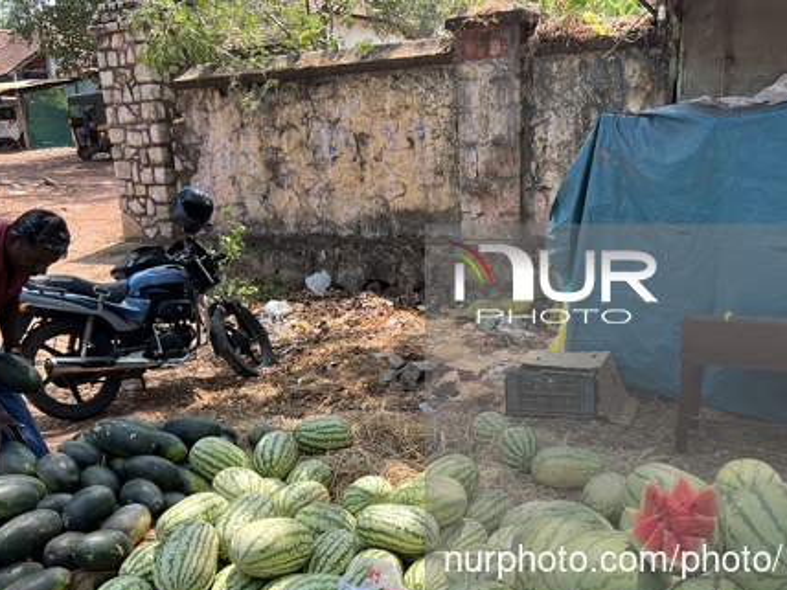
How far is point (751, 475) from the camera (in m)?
2.201
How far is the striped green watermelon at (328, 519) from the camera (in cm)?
330.9
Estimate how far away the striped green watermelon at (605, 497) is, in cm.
322.1
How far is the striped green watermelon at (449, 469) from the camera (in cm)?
372.3
